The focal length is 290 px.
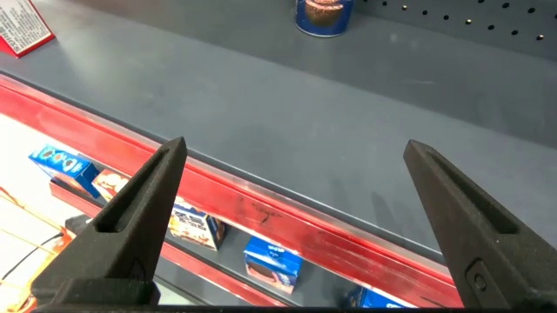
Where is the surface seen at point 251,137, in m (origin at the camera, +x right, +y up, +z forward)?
(-0.018, 0.013, 0.202)

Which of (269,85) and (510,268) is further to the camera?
(269,85)

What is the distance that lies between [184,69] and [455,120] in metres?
0.222

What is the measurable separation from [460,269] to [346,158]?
0.113 metres

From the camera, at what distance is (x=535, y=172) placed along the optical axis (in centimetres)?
19.1

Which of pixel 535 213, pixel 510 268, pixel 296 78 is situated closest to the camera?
pixel 510 268

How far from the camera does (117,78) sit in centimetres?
23.6

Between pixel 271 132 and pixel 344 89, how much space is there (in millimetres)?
75

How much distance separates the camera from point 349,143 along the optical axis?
201 mm

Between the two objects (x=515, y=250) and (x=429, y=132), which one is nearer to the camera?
(x=515, y=250)

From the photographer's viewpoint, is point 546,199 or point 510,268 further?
point 546,199

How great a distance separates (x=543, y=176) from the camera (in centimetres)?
18.9

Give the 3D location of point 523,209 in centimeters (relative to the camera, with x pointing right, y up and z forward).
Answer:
(15.2, -3.4, 17.4)

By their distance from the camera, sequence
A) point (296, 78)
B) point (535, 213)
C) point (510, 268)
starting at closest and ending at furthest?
point (510, 268)
point (535, 213)
point (296, 78)

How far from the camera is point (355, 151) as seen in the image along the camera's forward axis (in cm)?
19.7

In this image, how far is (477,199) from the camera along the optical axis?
8.8 cm

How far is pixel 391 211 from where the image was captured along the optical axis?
0.174 m

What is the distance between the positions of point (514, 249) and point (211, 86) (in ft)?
0.697

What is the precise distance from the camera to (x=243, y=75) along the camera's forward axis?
24.0 cm

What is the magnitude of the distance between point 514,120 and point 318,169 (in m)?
0.163

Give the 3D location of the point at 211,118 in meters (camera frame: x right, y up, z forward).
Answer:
(-0.049, 0.028, 0.211)

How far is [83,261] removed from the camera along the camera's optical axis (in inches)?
2.57

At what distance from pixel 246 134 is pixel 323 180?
0.064 m
